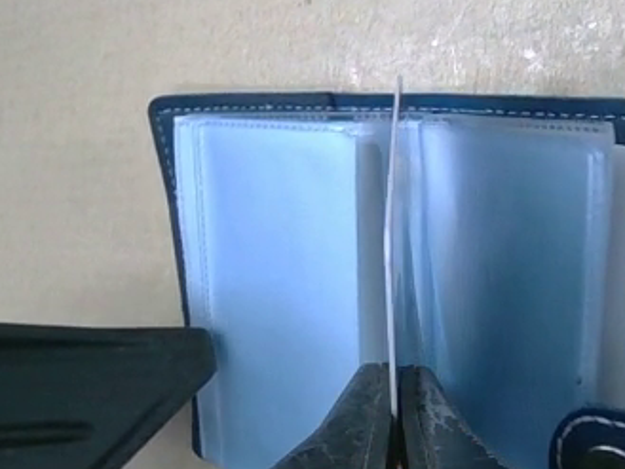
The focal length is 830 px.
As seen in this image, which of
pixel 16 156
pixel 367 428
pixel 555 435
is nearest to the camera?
pixel 367 428

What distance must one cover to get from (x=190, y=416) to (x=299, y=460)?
160mm

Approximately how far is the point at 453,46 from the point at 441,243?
0.04 meters

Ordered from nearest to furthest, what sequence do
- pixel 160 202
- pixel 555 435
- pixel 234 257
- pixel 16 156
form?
pixel 555 435, pixel 234 257, pixel 160 202, pixel 16 156

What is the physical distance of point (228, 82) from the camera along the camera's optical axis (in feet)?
0.71

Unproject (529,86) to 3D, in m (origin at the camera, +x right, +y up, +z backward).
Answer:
(0.043, 0.030, -0.162)

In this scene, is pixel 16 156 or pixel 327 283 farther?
pixel 16 156

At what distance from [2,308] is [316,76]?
16.8 cm

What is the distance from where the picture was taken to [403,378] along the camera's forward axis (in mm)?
133

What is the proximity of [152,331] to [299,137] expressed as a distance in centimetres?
6.1

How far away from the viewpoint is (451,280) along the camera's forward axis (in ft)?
0.51

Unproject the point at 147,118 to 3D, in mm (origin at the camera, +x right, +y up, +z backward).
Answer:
(-45, 32, -238)

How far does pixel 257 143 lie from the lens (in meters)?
0.19

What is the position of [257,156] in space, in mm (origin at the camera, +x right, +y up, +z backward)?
(-12, 18, -190)

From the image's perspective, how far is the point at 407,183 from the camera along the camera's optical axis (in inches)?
6.42

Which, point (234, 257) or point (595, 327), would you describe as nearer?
point (595, 327)

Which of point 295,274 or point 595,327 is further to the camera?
point 295,274

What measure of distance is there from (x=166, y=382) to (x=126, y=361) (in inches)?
0.42

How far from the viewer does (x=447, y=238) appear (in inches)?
6.09

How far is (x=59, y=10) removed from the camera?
0.835 feet

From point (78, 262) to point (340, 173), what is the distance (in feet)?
0.42

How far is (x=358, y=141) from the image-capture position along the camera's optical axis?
0.17m

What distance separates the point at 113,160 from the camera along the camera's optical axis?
0.823 feet
